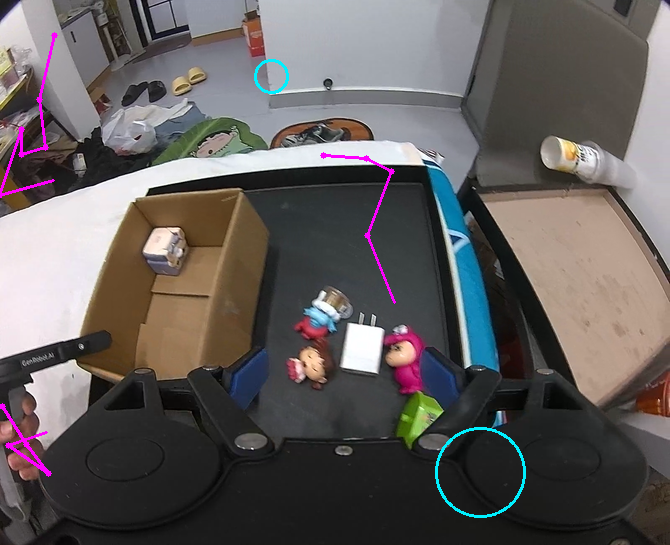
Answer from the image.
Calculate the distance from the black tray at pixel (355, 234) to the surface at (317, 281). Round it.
Looks like 8 centimeters.
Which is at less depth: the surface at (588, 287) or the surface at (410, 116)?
the surface at (588, 287)
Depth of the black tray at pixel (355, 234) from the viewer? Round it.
Somewhere near 39 centimeters.
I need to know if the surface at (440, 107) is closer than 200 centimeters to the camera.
Yep
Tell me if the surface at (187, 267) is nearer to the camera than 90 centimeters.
Yep
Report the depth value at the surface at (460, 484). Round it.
It's about 4 centimeters away.
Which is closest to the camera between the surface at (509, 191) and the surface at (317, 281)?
It looks like the surface at (317, 281) is nearer.
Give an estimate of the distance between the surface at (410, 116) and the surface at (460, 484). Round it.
149 centimeters or so.
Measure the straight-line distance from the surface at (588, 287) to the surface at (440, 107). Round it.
My estimate is 128 centimeters.
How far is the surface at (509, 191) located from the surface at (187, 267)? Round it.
Best guess: 49 centimeters.
